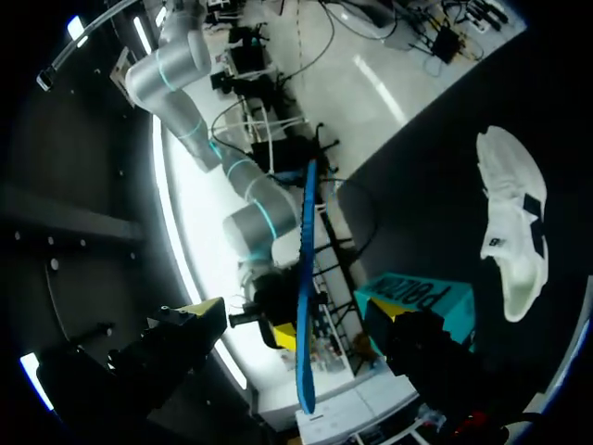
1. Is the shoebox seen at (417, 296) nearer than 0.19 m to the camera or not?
No
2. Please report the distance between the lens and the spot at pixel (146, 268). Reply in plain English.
2.41 m, roughly.
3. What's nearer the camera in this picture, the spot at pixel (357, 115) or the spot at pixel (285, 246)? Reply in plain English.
That would be the spot at pixel (357, 115).
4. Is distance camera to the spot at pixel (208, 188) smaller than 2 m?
No
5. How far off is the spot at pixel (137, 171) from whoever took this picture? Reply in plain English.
It's roughly 2.51 m from the lens.
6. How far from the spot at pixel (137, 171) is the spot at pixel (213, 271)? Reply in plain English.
I'd say 2.31 m.
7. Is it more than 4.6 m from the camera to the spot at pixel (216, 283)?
No
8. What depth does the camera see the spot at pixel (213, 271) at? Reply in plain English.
That's 2.92 m.
